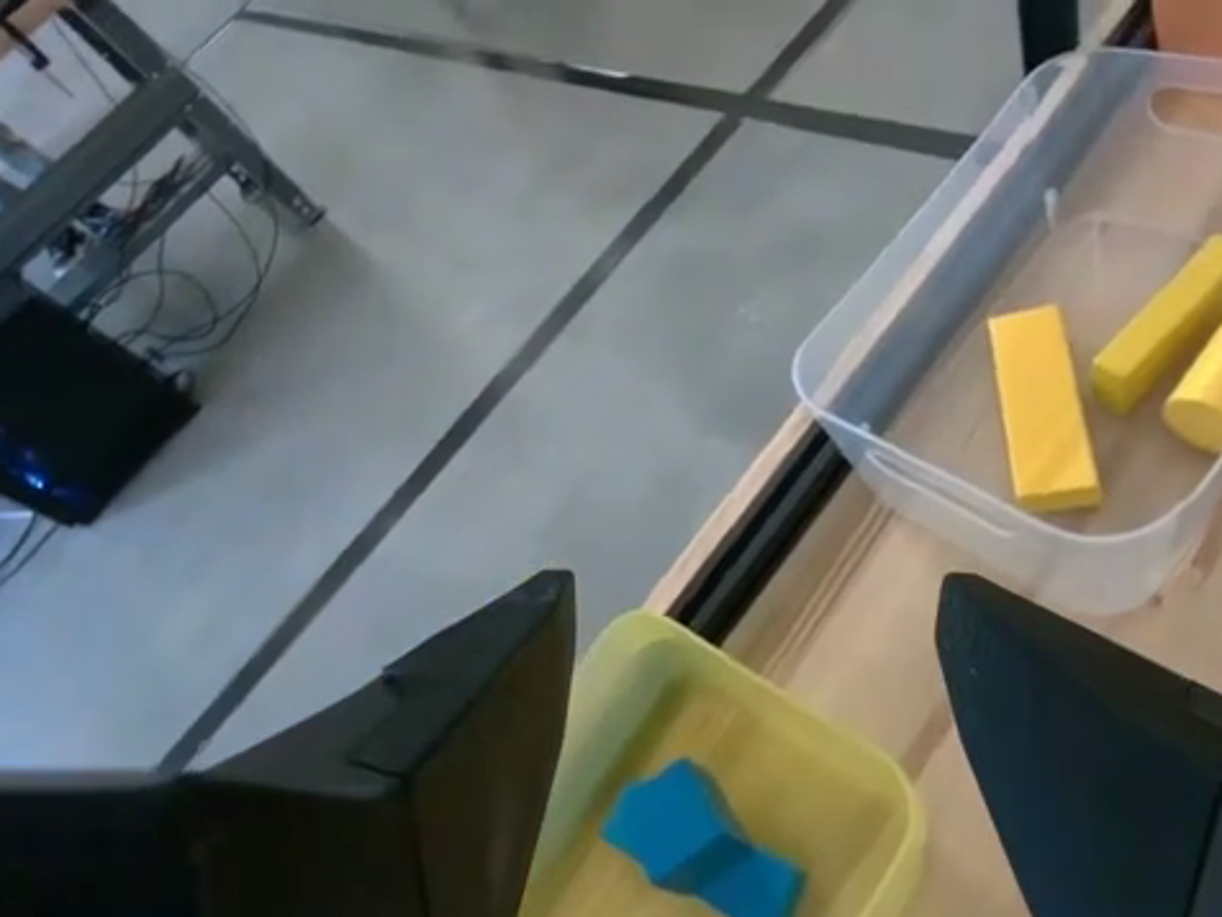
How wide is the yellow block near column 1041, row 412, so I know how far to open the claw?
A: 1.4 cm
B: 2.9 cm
B: 2.9 cm

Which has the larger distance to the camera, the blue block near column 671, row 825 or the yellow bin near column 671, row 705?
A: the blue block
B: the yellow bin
B: the yellow bin

